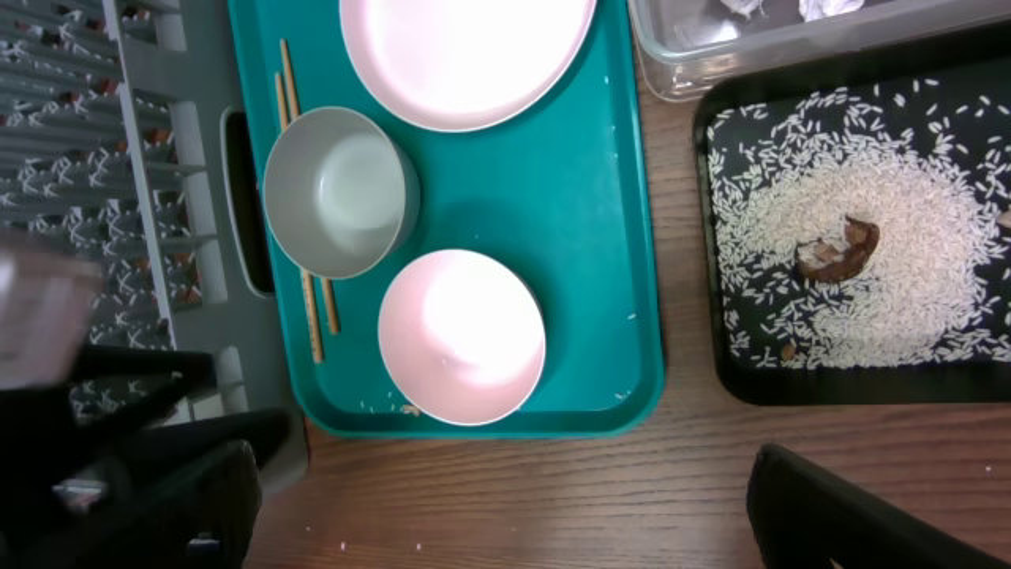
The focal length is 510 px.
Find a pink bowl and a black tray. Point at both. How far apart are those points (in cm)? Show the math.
Pink bowl: at (462, 324), depth ≈ 38.7 cm
Black tray: at (967, 54), depth ≈ 27.0 cm
Offset in the image plane ≈ 31.6 cm
Depth offset = 38.7 − 27.0 = 11.7 cm
Distance = √(offset in the image plane² + depth offset²) = √(31.6² + 11.7²) = 33.7 cm
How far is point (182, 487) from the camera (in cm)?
7.4
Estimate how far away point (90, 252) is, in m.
0.493
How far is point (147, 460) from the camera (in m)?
0.165
